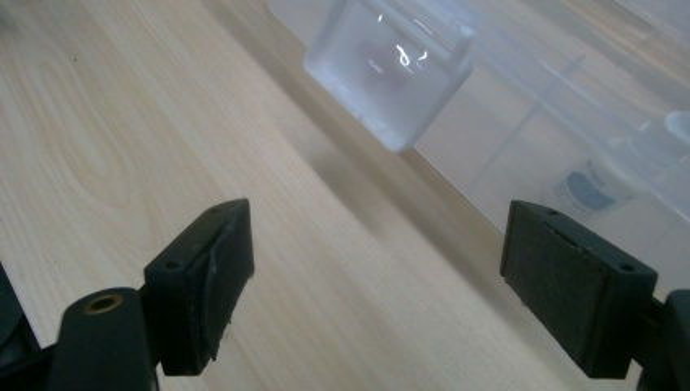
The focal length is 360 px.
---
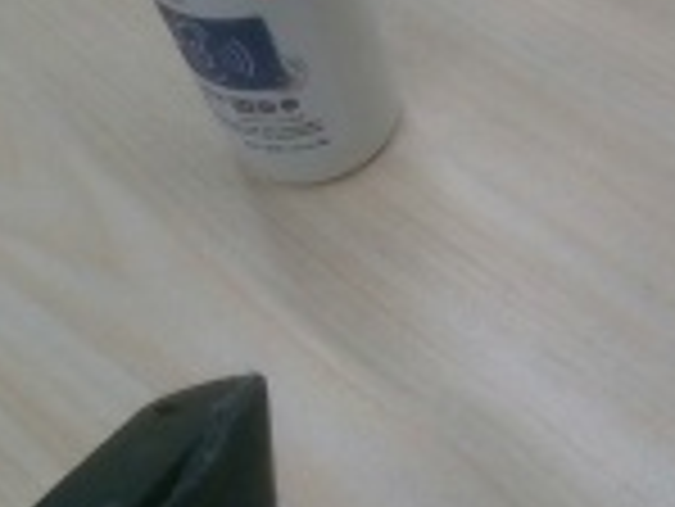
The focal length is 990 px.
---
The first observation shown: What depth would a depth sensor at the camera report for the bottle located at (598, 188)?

0.169 meters

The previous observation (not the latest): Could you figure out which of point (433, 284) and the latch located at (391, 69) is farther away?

point (433, 284)

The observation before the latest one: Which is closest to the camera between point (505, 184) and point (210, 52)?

point (505, 184)

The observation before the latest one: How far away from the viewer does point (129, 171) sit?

0.203 meters

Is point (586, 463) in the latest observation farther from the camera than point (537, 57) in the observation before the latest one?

no

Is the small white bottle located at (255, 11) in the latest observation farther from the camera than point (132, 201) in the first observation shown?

no

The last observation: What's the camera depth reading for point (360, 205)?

0.170 meters

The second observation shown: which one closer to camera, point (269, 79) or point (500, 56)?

point (269, 79)

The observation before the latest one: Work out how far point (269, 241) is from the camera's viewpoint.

0.190 meters

